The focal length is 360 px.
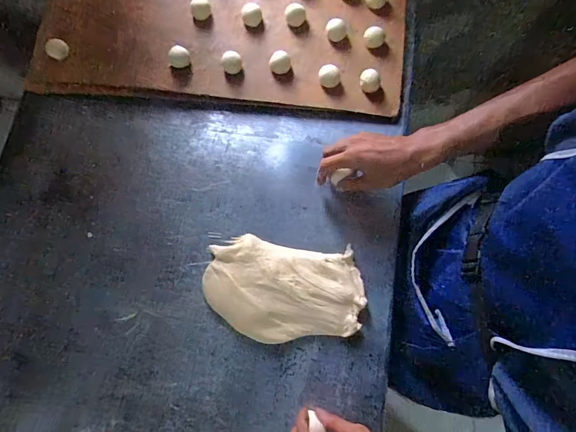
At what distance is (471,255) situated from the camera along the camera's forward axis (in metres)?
0.428

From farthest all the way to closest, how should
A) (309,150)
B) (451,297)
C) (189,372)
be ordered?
(309,150) > (189,372) > (451,297)

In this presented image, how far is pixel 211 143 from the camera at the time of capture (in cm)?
57.4

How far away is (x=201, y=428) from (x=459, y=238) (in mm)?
423

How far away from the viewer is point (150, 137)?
1.888 ft

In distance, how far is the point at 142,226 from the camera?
54.3 cm

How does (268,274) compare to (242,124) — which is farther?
(242,124)

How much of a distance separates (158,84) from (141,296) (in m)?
0.342

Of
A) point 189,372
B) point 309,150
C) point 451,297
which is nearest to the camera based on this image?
point 451,297

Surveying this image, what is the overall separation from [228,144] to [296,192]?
0.452ft

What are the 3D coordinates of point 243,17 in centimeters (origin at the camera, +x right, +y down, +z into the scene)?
(-7.7, -34.1, 61.0)

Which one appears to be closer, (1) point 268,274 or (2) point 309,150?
(1) point 268,274

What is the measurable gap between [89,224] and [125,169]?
10.0 cm

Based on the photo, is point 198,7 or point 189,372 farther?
point 198,7

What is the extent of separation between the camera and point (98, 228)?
541mm

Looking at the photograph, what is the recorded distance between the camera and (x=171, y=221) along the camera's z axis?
544 millimetres

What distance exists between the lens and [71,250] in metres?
0.531

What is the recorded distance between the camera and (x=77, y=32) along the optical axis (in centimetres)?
60.2

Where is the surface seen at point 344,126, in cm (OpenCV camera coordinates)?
(9.4, -14.8, 59.0)

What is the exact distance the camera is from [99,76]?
60.8 cm

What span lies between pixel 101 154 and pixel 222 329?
0.331m

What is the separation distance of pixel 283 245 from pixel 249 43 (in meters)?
0.348

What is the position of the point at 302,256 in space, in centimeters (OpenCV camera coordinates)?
(2.2, 5.9, 51.6)
